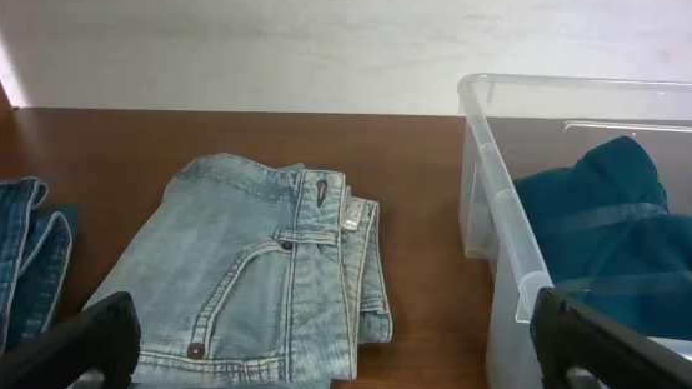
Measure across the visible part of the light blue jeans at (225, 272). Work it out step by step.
Actual size ≈ 19.6 cm
Edge pixels: (111, 272), (381, 272)
Size in the image = 381 - 111 = 270 px
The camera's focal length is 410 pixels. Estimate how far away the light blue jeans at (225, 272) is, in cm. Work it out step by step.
Depth = focal length * actual size / size in the image = 410 * 19.6 / 270 = 29.8 cm
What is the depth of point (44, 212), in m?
0.329
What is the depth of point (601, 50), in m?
0.562
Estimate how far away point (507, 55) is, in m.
0.575
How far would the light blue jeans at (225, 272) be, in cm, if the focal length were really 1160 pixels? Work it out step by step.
Depth = focal length * actual size / size in the image = 1160 * 19.6 / 270 = 84.2 cm
